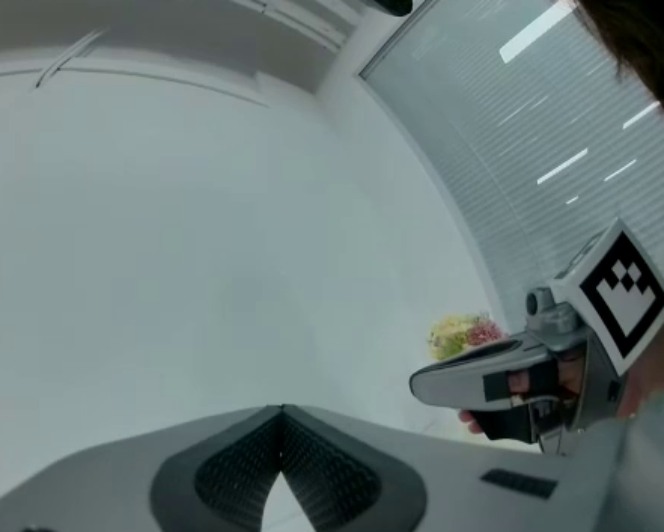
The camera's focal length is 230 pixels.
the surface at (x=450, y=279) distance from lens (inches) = 29.2
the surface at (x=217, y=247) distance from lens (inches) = 17.8
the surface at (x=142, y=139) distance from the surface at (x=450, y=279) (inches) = 39.3
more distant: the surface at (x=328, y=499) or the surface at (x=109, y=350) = surface at (x=109, y=350)
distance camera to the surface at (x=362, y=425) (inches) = 3.0
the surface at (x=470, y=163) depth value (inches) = 29.0
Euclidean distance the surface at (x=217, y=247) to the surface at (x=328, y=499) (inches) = 19.1
